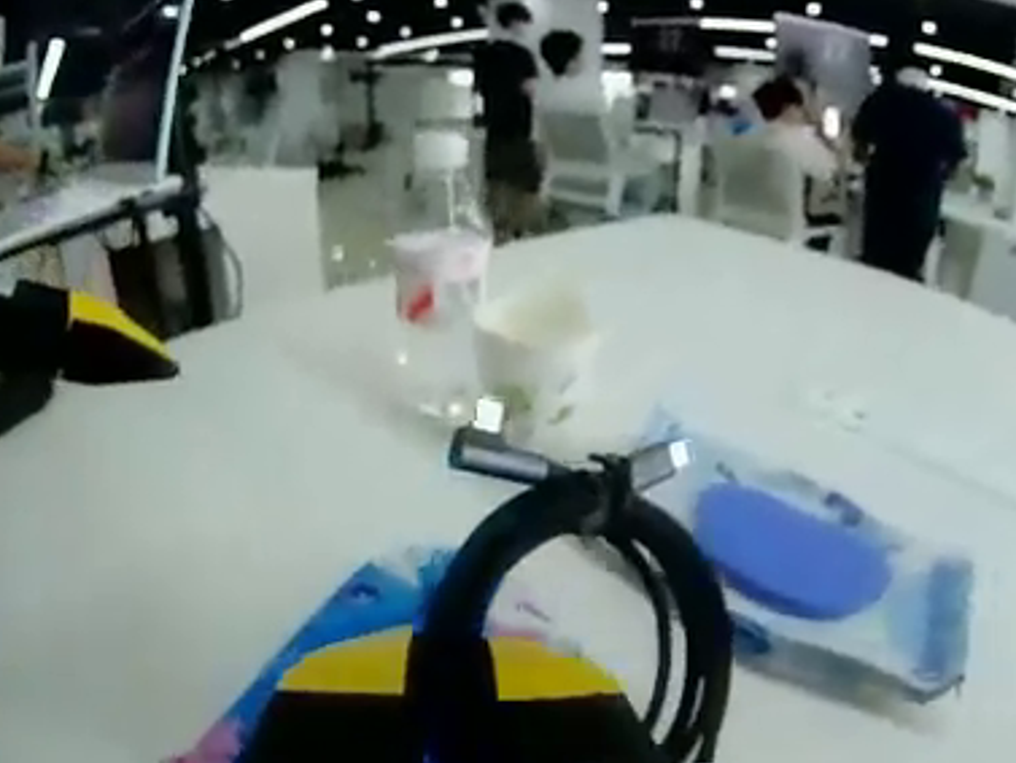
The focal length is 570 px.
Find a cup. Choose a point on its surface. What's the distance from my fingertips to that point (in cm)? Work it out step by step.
Where the fingertips would meet: pixel (495, 619), depth ≈ 12.8 cm
Cup: pixel (545, 319), depth ≈ 32.2 cm
Ahead = object depth − fingertip depth = 32.2 − 12.8 = 19.4 cm
Right of the fingertips ≈ 4.4 cm
Down from the fingertips ≈ -9.4 cm
Distance = √(ahead² + right² + down²) = √(19.4² + 4.4² + (-9.4)²) = 22.0 cm
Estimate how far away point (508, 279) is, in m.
0.637
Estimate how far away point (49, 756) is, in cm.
14.4
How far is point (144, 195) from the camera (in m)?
0.505
